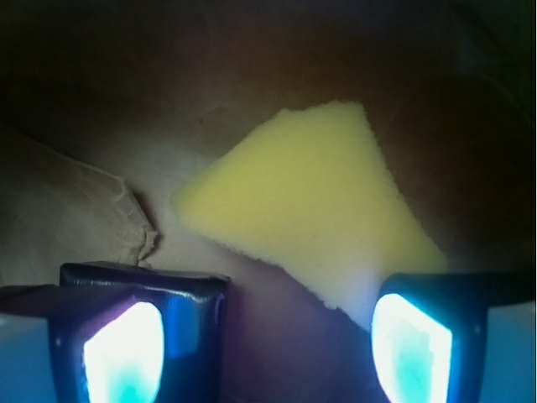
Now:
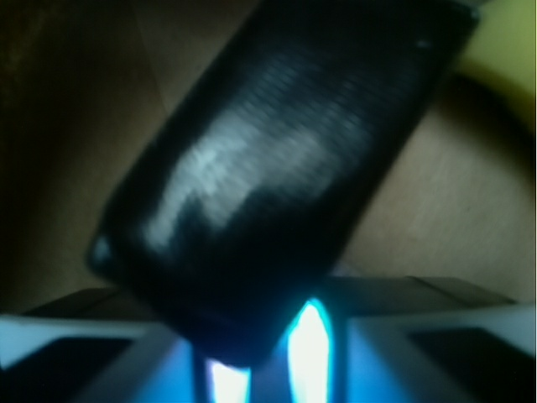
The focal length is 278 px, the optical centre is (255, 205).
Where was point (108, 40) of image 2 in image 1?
out of view
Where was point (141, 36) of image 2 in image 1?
out of view
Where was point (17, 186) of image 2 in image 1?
out of view
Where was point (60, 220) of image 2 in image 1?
out of view
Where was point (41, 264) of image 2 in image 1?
out of view
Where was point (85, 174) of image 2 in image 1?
out of view
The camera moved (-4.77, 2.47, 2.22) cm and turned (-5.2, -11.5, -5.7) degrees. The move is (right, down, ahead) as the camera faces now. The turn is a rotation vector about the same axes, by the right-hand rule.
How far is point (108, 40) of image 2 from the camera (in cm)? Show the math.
In image 1: out of view, so can't triangulate
Depth ~ 7.8 cm
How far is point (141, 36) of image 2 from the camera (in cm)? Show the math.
In image 1: out of view, so can't triangulate
Depth ~ 7.7 cm
